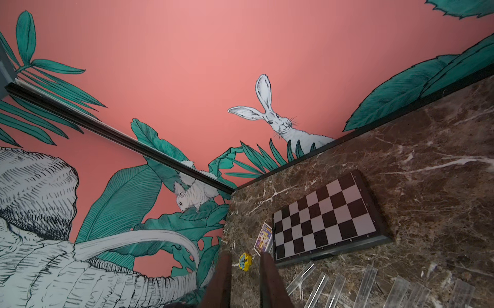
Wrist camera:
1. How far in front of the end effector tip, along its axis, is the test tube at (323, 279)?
16.5 centimeters
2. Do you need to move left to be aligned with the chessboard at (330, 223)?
no
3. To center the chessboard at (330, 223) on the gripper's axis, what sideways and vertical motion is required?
18.9 centimeters to the right, then 20.7 centimeters down
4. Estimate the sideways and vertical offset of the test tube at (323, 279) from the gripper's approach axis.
17.0 centimeters to the right, then 30.1 centimeters down
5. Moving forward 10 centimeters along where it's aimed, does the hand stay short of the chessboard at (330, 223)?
yes
